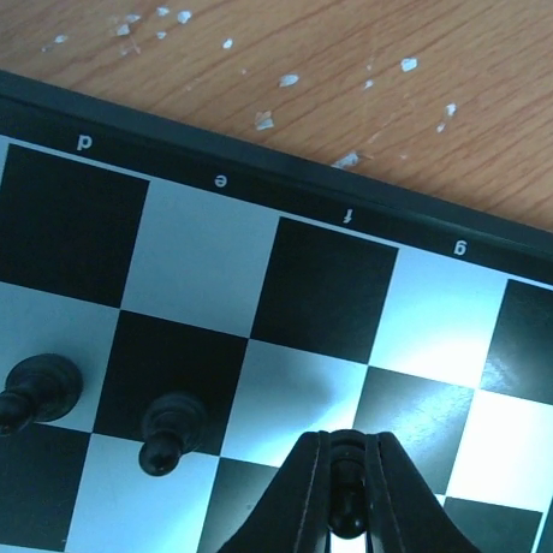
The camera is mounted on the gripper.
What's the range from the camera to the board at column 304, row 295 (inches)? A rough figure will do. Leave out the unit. 5
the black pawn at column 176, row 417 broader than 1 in No
